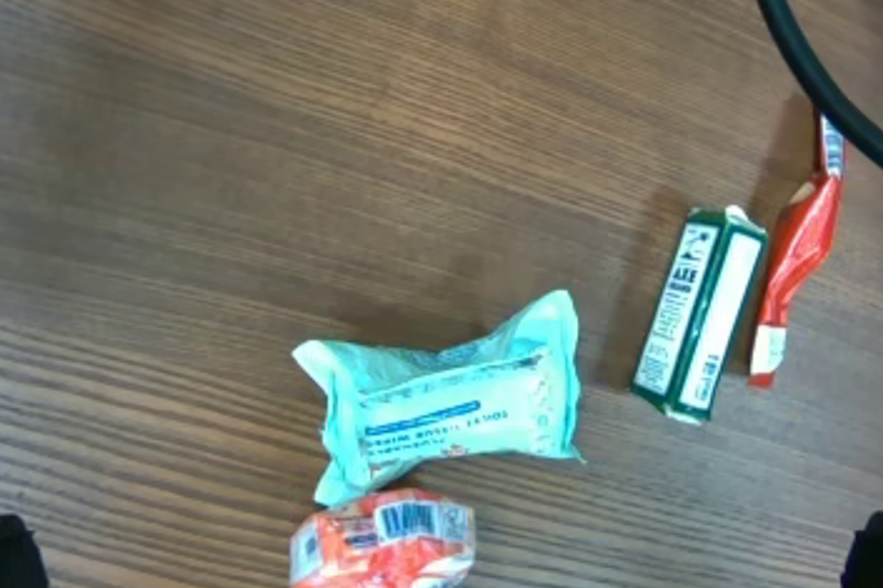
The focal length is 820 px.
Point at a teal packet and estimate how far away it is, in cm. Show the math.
Position in the image: (484, 396)
Opposite edges: (326, 421), (576, 372)
Apparent span = sqrt((576 - 326)^2 + (421 - 372)^2) = 255 px
Real span ≈ 10.8 cm
Depth = focal length * real span / apparent span = 820 * 10.8 / 255 = 34.7 cm
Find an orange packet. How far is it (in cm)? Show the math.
Position in the image: (383, 546)
Opposite edges: (291, 541), (474, 541)
Apparent span = 474 - 291 = 183 px
Real span ≈ 7.5 cm
Depth = focal length * real span / apparent span = 820 * 7.5 / 183 = 33.6 cm
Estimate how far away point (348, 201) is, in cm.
35.6
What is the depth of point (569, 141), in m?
0.38
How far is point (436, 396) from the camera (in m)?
0.33
